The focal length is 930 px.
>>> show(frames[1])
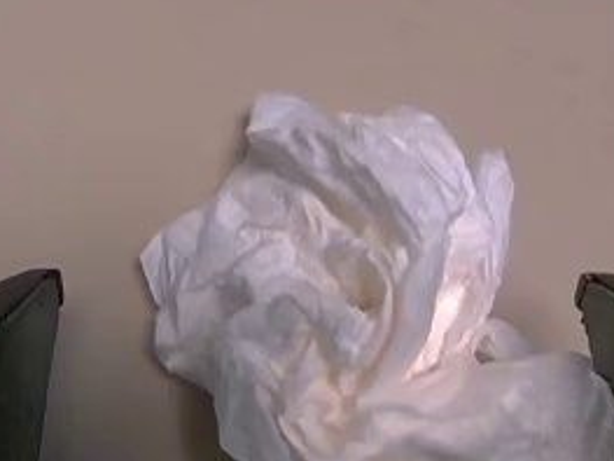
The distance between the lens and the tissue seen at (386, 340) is 12.3cm.
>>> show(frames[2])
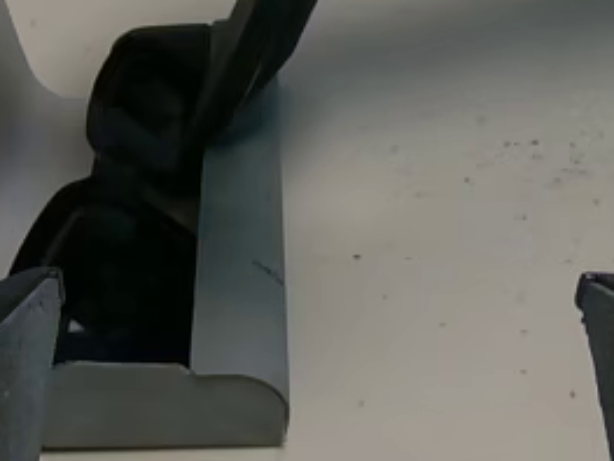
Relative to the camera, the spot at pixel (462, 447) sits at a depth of 20.3cm.
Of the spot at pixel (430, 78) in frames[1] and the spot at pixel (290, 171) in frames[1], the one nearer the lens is the spot at pixel (290, 171) in frames[1].
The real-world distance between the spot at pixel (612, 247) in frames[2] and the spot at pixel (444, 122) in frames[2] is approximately 7.1cm.
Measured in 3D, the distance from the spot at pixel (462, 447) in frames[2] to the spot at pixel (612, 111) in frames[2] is 13.7cm.
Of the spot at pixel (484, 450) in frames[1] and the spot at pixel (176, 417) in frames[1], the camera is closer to the spot at pixel (484, 450) in frames[1].
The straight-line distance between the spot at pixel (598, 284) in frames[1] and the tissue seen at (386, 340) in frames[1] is 2.8cm.
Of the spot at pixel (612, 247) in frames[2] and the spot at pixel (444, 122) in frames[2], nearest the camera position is the spot at pixel (612, 247) in frames[2].
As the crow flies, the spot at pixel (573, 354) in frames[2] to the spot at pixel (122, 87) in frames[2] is 14.8cm.
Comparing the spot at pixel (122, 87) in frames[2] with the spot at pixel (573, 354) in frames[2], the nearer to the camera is the spot at pixel (573, 354) in frames[2].
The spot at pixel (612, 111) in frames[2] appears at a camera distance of 29.3cm.
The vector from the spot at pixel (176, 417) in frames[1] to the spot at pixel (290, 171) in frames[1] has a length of 4.3cm.
